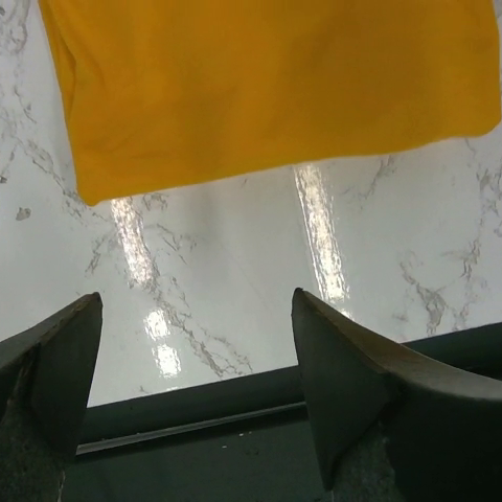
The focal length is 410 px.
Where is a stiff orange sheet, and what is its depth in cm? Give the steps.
Location: (185, 93)
Endpoints: (62, 102), (496, 27)
Size in the image = sqrt((496 - 62)^2 + (102 - 27)^2) = 440 px
True size: about 22.7 cm
Distance = focal length * true size / size in the image = 410 * 22.7 / 440 = 21.2 cm
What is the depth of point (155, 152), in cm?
22.3
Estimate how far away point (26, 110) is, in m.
0.248
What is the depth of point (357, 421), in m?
0.089
